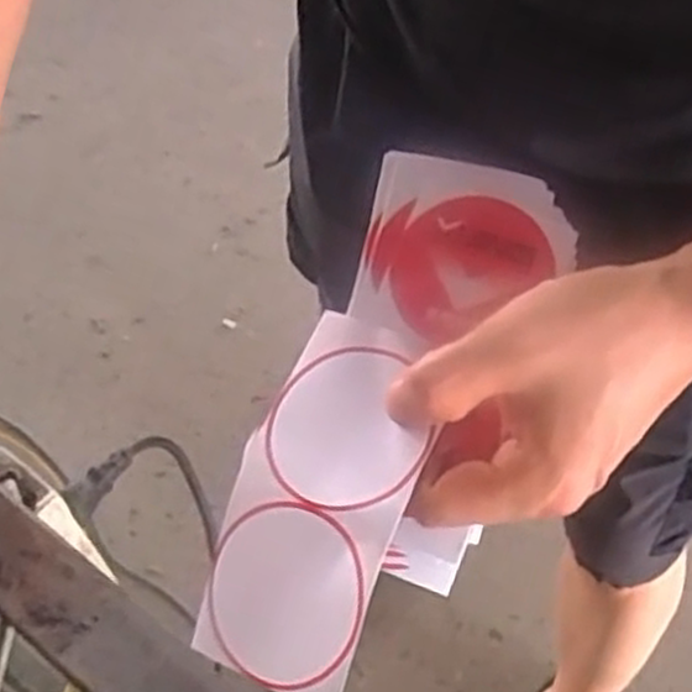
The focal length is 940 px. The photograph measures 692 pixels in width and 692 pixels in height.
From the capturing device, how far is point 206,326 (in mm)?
1507

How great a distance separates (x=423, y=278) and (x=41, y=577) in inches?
7.76

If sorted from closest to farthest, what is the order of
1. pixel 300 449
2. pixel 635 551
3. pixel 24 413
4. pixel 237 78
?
pixel 300 449 < pixel 635 551 < pixel 24 413 < pixel 237 78

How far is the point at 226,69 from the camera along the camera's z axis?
6.140 ft

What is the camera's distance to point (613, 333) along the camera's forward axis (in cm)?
31.8

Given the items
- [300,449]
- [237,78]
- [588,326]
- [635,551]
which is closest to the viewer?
[588,326]

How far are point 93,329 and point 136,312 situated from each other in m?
0.07

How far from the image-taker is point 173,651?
369 millimetres

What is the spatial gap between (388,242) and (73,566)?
18.6cm

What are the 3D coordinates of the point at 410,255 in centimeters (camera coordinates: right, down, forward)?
(2.7, -3.7, 38.7)

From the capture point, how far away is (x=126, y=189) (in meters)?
1.67

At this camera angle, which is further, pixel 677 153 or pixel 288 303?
pixel 288 303

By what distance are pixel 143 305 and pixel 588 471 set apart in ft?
4.14

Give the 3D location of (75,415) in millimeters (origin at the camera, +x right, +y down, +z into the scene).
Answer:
(-390, 103, 1401)

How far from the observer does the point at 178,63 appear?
185.0 cm

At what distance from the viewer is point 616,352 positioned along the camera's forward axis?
31.8cm

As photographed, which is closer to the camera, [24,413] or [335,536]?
[335,536]

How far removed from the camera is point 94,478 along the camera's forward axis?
62.9 centimetres

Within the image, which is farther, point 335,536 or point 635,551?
point 635,551

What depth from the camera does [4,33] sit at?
0.36m

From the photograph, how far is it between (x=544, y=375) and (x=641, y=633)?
613 mm

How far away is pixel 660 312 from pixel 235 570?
18.5 centimetres

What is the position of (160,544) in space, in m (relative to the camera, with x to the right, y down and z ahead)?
(-0.248, 0.267, 1.273)
